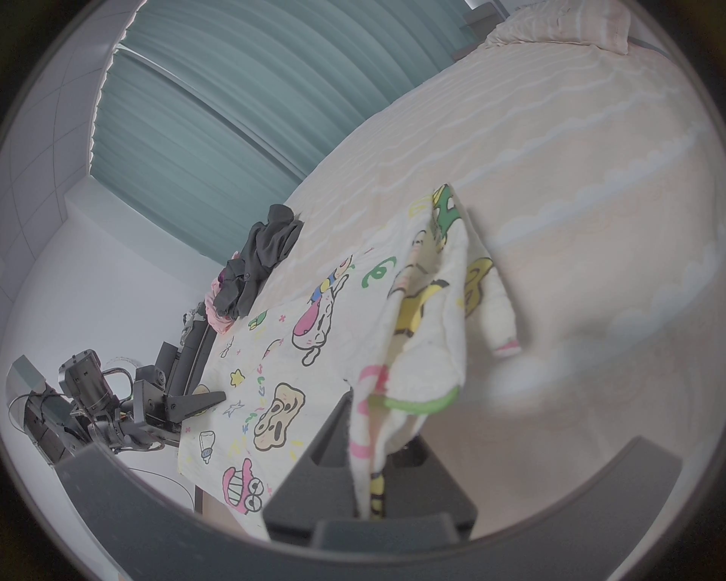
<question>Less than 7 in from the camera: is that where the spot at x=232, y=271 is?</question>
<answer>no</answer>
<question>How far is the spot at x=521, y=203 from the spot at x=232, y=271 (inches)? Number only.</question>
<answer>22.5</answer>
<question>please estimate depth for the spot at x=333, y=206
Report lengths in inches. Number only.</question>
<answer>14.0</answer>
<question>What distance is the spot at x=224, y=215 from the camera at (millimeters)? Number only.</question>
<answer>1576</answer>
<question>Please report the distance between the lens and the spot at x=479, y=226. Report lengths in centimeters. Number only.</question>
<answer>11.1</answer>
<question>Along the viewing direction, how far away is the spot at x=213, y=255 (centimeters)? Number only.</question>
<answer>195.6</answer>
